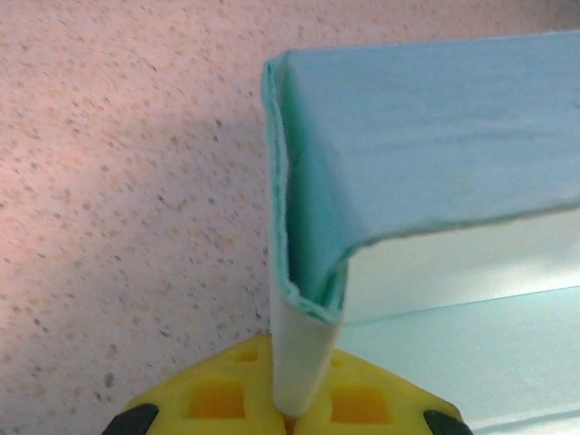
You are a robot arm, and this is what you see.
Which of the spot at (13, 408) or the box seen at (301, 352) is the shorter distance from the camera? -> The box seen at (301, 352) is nearer the lens.
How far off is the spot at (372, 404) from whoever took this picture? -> The camera is 7.0 cm from the spot at (372, 404).
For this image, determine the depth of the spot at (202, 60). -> Depth: 25.9 cm.
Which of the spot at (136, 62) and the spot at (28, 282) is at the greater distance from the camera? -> The farther one is the spot at (136, 62).
